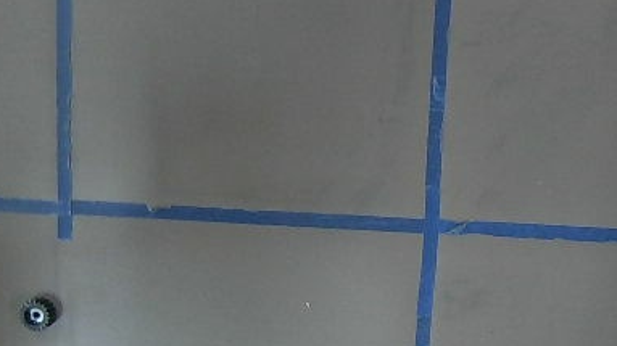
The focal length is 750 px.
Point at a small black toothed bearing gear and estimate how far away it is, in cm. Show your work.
Pixel: (41, 311)
Opposite edges: (22, 321), (58, 303)
Span in pixels = sqrt((58 - 22)^2 + (321 - 303)^2) = 40 px
Actual span ≈ 2.6 cm
Depth = focal length * actual span / span in pixels = 750 * 2.6 / 40 = 48.8 cm
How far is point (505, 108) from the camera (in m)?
0.490
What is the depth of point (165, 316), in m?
0.513
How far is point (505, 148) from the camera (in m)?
0.495
